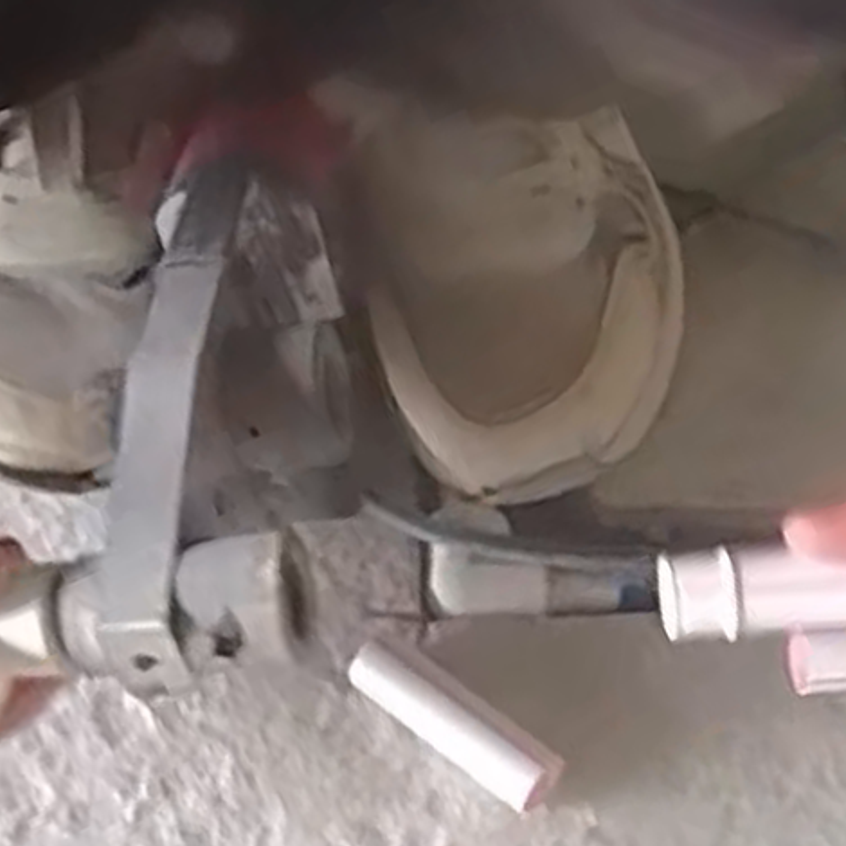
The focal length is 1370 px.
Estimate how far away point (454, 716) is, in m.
0.411
